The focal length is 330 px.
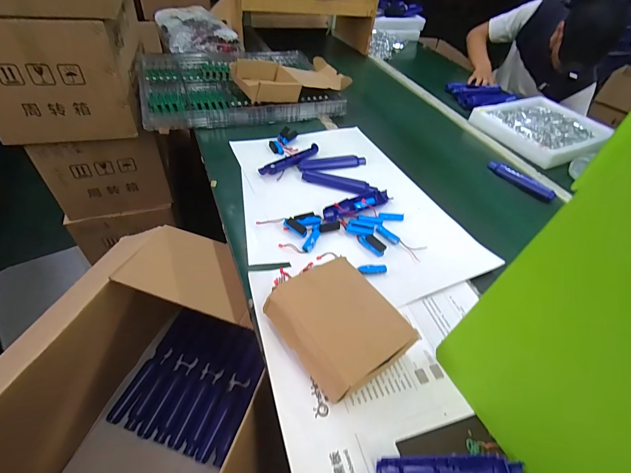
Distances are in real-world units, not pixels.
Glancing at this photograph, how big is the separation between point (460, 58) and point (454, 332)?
189.1 centimetres

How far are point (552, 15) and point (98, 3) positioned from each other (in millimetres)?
1425

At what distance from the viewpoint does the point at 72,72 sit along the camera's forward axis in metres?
0.805

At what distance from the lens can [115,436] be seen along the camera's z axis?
71.0 centimetres

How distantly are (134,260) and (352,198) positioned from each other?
462 mm

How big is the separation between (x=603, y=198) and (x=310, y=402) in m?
0.382

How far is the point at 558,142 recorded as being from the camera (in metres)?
0.918

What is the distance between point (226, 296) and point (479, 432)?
1.514ft

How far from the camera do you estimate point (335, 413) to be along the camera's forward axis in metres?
0.415

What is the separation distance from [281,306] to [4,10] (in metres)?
0.840

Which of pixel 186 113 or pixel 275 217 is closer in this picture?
pixel 275 217

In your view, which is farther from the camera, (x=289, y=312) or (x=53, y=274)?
(x=53, y=274)

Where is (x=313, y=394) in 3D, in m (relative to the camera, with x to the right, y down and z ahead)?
(-0.003, 0.204, 0.428)

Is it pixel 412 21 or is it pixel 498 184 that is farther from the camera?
pixel 412 21

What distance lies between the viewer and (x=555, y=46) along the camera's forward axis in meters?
1.107

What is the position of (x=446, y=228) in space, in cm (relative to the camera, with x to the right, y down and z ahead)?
(26.2, -1.5, 66.5)

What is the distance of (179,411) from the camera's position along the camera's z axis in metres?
0.761

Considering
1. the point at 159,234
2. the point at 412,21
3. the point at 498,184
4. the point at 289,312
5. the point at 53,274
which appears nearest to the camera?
the point at 289,312

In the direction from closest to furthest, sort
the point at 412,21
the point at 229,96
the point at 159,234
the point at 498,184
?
the point at 159,234 < the point at 498,184 < the point at 229,96 < the point at 412,21

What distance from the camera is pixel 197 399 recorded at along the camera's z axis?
30.83 inches

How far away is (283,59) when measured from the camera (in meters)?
1.106

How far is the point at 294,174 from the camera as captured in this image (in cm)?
74.6

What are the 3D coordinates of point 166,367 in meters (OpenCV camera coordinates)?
(-0.371, 0.324, 0.822)
